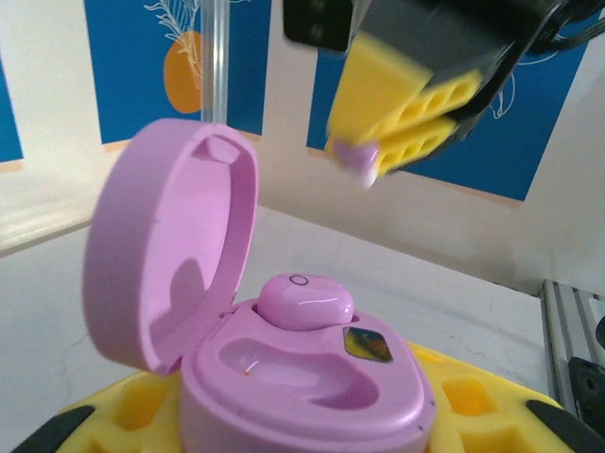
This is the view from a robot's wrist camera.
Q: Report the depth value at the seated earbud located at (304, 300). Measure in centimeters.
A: around 7.8 centimeters
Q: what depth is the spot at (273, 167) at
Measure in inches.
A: around 32.7 inches
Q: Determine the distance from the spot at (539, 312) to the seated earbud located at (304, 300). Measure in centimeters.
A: around 60.2 centimeters
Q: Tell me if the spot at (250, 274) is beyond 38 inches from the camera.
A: no
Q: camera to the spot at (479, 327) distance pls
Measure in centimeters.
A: around 50.3 centimeters
